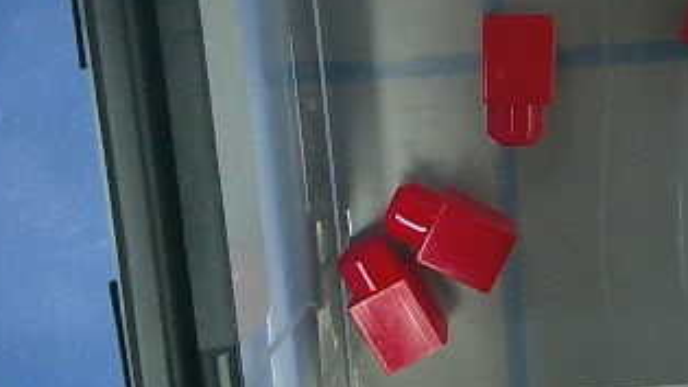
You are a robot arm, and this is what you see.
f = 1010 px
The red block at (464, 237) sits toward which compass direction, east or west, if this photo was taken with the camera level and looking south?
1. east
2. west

2. west

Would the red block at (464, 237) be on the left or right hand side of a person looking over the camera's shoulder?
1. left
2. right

2. right

